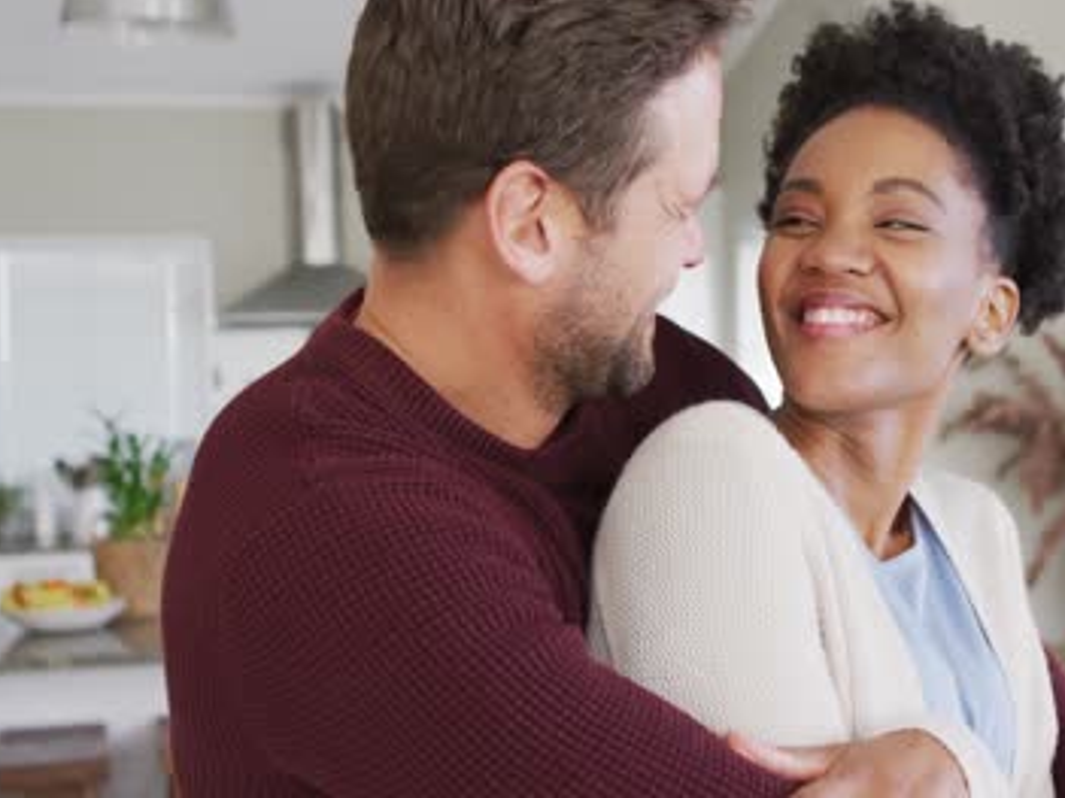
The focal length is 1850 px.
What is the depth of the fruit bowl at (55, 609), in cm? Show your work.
Endpoints: (0, 606), (126, 606)
Real span ≈ 31.1 cm
Apparent span = 126 - 0 = 126 px
Depth = focal length · real span / apparent span = 1850 · 31.1 / 126 = 456.6 cm
